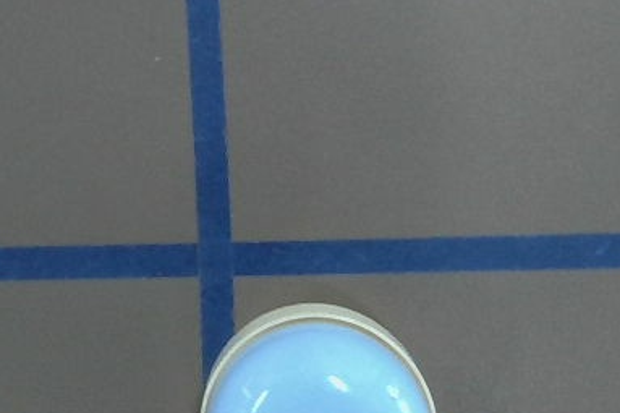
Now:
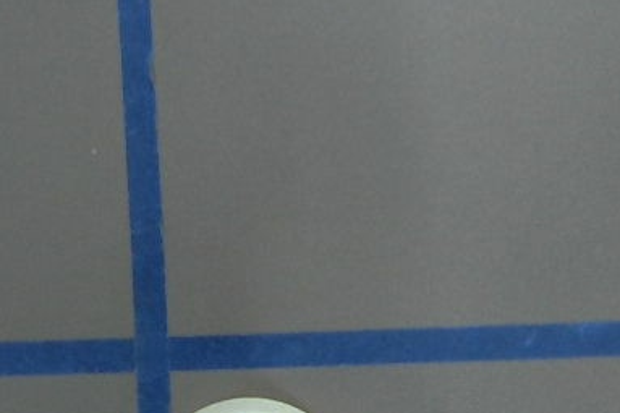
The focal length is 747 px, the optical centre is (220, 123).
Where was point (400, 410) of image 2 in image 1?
[467, 318]
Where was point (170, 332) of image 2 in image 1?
[234, 238]
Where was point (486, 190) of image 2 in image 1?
[558, 97]
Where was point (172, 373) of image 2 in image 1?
[236, 277]
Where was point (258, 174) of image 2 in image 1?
[324, 79]
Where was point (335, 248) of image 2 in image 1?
[402, 155]
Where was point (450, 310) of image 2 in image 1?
[519, 217]
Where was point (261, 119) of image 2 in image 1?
[327, 24]
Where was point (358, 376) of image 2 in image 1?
[424, 283]
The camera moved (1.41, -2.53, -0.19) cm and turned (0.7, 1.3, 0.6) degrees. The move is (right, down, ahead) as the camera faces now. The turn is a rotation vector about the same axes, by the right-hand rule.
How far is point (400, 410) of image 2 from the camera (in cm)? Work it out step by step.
Same point in image 1: (467, 318)
Lens distortion: small
Corrected for the turn = (467, 318) rotated by (-0.7, -1.3, -0.6) degrees = (451, 324)
Disparity in y = 324 - 410 = -86 px
Pixels from centre = 324 - 123 = 201 px
Depth = (focal length * move down - pixels from centre * move ahead) / disparity = (747 * (-2.53) - 201 * (-0.19)) / (-86) = (-1889.91 - (-38.19)) / (-86) = -1851.72 / (-86) = 21.5 cm
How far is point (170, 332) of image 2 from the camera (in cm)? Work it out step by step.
Same point in image 1: (234, 238)
Lens distortion: small
Corrected for the turn = (234, 238) rotated by (-0.7, -1.3, -0.6) degrees = (218, 247)
Disparity in y = 247 - 332 = -85 px
Pixels from centre = 247 - 123 = 124 px
Depth = (focal length * move down - pixels from centre * move ahead) / disparity = (747 * (-2.53) - 124 * (-0.19)) / (-85) = (-1889.91 - (-23.56)) / (-85) = -1866.35 / (-85) = 22.0 cm
